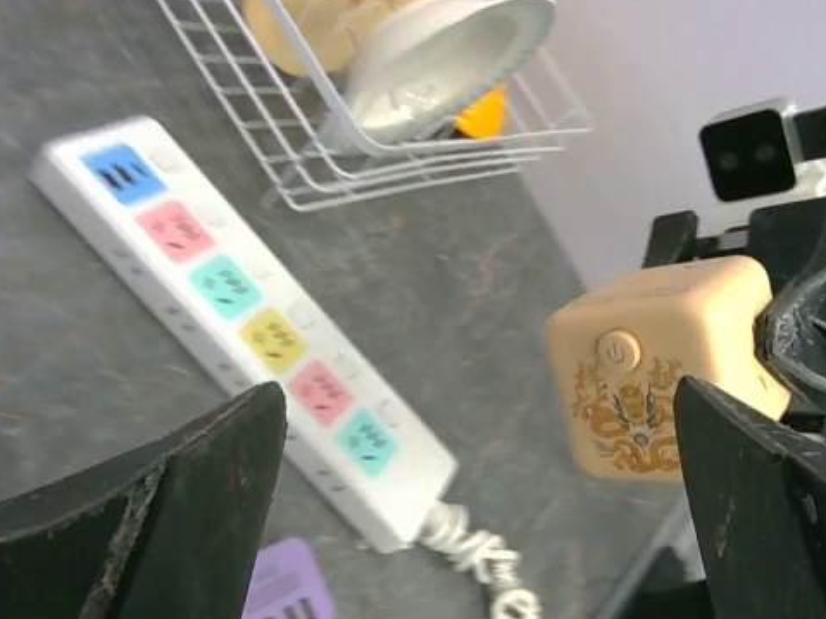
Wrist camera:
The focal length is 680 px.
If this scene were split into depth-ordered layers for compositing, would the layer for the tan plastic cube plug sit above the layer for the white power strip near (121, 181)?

Yes

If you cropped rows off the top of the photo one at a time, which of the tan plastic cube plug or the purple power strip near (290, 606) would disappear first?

The tan plastic cube plug

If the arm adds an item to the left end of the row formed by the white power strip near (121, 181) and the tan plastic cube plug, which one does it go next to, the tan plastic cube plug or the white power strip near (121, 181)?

The white power strip

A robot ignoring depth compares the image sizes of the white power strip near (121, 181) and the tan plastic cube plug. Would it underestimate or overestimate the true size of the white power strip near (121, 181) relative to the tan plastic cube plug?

Underestimate

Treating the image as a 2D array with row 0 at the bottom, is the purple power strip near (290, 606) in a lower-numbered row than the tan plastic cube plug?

Yes

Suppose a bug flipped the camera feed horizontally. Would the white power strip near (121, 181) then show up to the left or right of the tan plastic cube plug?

Right

